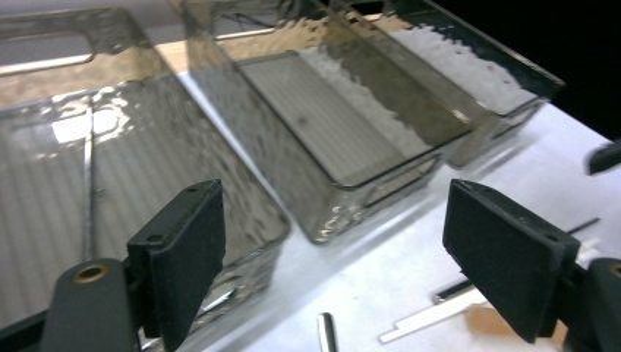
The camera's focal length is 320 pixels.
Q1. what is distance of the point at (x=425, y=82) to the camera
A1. Somewhere near 0.334 metres.

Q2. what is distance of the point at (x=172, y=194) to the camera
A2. Somewhere near 0.252 metres.

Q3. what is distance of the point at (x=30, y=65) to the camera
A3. Somewhere near 0.265 metres.

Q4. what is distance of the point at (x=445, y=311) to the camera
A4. Somewhere near 0.239 metres.

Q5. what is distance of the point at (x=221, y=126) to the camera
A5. Somewhere near 0.315 metres.

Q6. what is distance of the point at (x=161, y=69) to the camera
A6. Somewhere near 0.250 metres.

